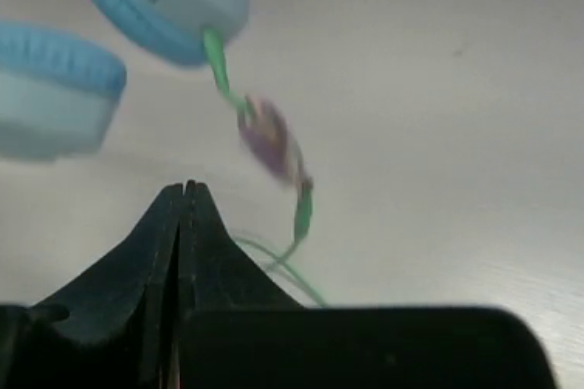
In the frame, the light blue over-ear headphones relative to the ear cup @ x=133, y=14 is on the left.
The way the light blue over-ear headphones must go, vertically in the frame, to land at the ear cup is up.
